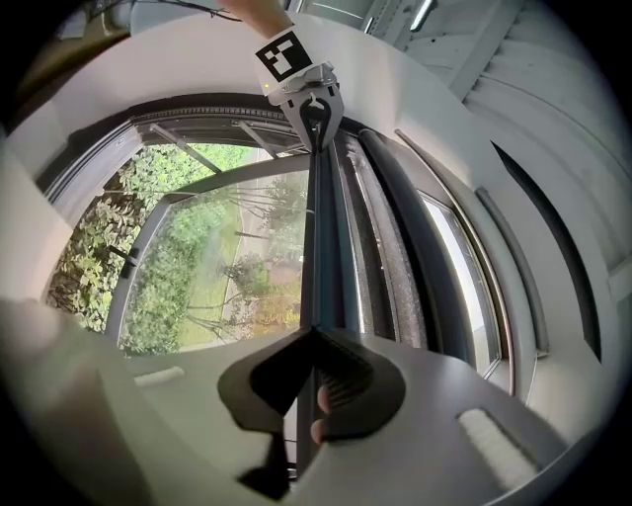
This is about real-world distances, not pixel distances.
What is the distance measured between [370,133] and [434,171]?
21.1cm

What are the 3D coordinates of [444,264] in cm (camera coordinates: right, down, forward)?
(15.5, 1.3, 14.6)

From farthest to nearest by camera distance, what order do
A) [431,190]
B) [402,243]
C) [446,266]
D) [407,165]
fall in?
[431,190]
[407,165]
[402,243]
[446,266]

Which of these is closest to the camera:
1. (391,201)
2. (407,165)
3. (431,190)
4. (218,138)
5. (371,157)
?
(391,201)

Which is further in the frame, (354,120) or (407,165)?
(407,165)

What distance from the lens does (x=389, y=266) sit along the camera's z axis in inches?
6.43

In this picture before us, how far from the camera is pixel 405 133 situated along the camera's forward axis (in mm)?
352

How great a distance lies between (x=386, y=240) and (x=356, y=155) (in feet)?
0.73

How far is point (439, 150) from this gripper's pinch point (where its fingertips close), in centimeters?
66.5

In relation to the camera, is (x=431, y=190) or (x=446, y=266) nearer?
(x=446, y=266)

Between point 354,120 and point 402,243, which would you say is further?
point 354,120

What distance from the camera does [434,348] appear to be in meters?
0.12

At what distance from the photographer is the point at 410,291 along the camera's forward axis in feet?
0.51

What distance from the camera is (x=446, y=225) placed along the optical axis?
23.21 inches

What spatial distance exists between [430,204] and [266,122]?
755 millimetres

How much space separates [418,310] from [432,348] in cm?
4.4

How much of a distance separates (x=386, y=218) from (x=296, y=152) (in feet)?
1.19

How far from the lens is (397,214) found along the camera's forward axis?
0.673ft

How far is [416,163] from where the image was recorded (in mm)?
444

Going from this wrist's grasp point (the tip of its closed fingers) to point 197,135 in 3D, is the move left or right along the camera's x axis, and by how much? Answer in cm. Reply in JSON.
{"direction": "left", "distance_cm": 36.3}

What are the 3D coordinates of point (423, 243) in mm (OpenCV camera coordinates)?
(138, -12, 167)

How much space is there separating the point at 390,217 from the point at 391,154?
0.604ft

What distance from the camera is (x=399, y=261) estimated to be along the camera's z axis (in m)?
0.17

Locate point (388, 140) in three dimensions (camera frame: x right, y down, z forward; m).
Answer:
(0.233, -0.352, 0.379)

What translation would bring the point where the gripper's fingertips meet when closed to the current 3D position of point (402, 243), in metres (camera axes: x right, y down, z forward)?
(0.124, -0.066, 0.077)

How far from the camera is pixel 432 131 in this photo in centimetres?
32.6
